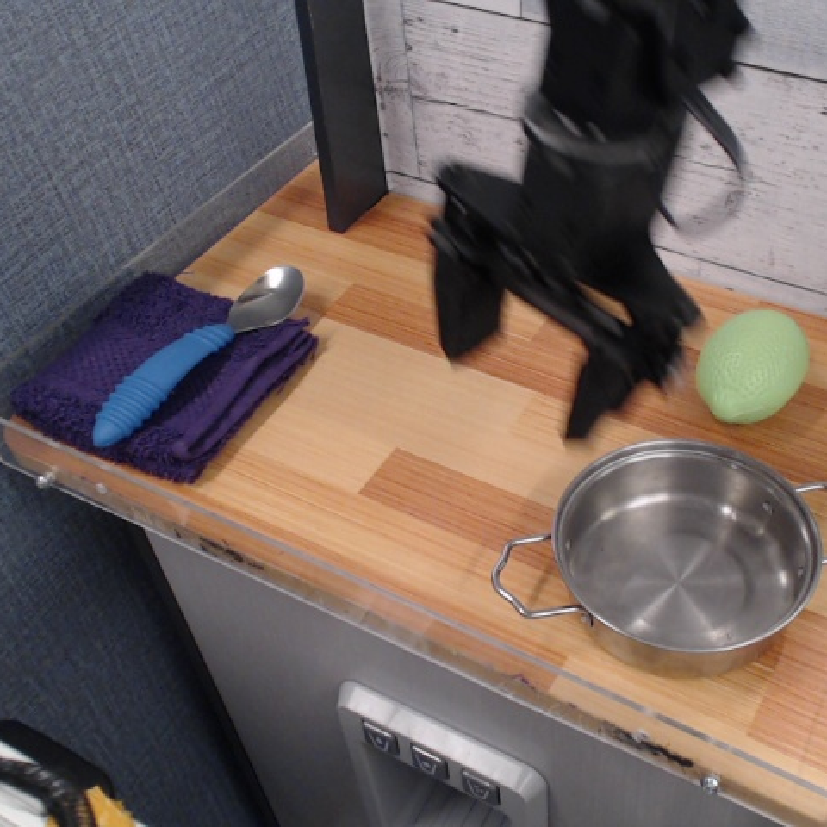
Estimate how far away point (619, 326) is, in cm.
33.5
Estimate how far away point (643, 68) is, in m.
0.276
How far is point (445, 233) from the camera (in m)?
0.347
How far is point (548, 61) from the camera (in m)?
0.286
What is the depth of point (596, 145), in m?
0.288
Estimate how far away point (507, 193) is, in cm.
34.3
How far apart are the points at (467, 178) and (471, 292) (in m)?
0.039
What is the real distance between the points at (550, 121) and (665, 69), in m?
0.038
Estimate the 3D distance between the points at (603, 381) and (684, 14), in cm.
11.6
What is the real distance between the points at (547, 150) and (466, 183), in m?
0.059
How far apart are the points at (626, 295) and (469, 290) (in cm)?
6.5
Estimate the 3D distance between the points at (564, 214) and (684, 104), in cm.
4.7
